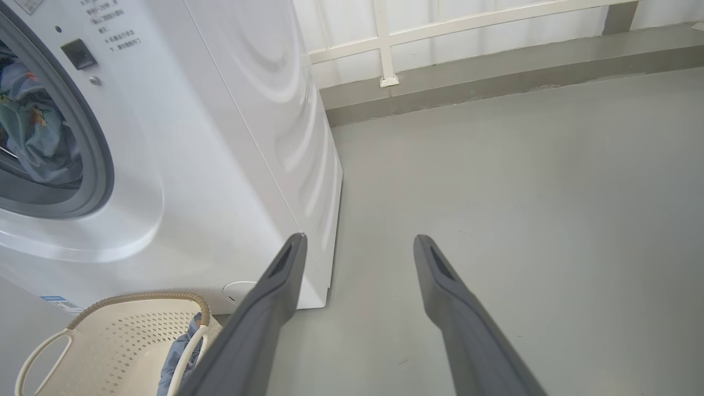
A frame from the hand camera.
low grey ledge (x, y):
[494, 71]
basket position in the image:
[126, 341]
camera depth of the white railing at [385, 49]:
97 centimeters
